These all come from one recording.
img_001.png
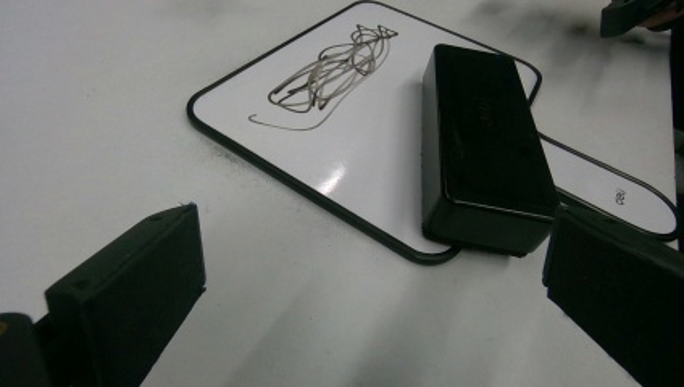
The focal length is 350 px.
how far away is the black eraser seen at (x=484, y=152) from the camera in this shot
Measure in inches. About 5.9 inches.
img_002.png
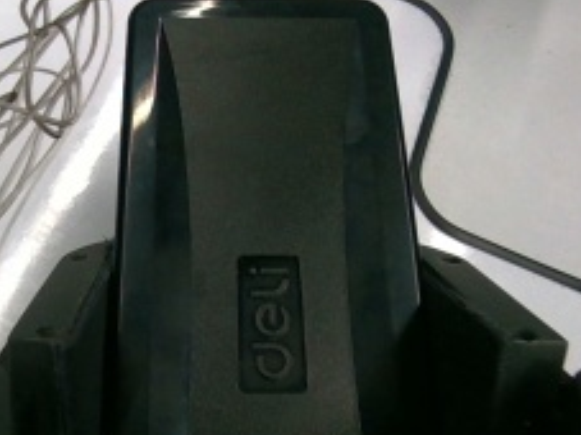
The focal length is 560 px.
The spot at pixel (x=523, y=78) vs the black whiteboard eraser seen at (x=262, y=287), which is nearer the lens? The black whiteboard eraser seen at (x=262, y=287).
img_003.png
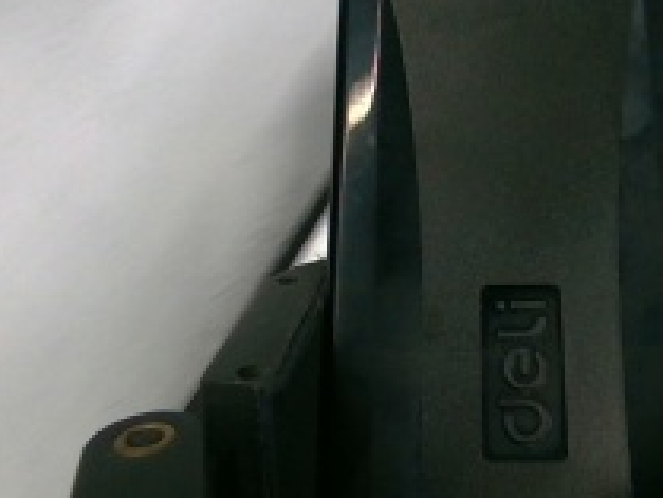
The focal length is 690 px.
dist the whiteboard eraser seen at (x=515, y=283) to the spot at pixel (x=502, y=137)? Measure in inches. About 0.7 inches.
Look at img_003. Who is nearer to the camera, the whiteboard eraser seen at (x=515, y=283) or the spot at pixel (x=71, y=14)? The whiteboard eraser seen at (x=515, y=283).
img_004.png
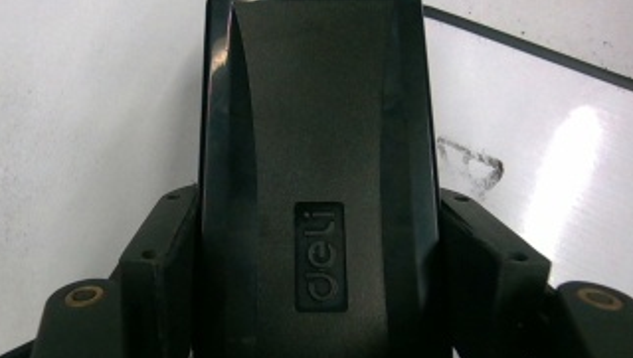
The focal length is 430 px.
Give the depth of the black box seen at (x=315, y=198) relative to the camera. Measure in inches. About 3.1 inches.
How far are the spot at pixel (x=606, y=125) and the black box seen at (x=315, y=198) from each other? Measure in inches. About 3.6 inches.
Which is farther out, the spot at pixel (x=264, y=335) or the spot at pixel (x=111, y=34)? The spot at pixel (x=111, y=34).
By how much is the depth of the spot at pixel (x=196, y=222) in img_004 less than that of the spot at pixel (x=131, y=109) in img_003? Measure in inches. 2.6 inches.
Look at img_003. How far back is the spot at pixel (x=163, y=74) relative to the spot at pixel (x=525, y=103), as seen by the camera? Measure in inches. About 2.5 inches.
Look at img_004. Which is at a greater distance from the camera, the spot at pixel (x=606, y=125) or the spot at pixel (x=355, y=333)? The spot at pixel (x=606, y=125).
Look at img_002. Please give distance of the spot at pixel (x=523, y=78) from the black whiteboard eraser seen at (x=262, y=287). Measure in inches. About 6.5 inches.
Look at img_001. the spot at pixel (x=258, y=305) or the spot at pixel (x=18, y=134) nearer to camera The spot at pixel (x=258, y=305).
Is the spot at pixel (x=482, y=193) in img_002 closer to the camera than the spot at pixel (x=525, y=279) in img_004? No.
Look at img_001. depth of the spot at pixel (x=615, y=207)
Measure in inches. About 7.1 inches.
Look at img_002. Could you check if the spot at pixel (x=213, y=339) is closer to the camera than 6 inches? Yes.
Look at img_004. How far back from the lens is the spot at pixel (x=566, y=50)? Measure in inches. About 5.3 inches.
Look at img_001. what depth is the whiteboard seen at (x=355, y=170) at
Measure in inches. About 7.0 inches.
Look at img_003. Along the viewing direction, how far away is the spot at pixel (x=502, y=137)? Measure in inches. About 3.2 inches.
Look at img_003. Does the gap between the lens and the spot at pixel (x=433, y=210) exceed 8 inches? No.
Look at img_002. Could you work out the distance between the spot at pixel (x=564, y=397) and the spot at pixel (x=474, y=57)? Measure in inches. About 6.4 inches.
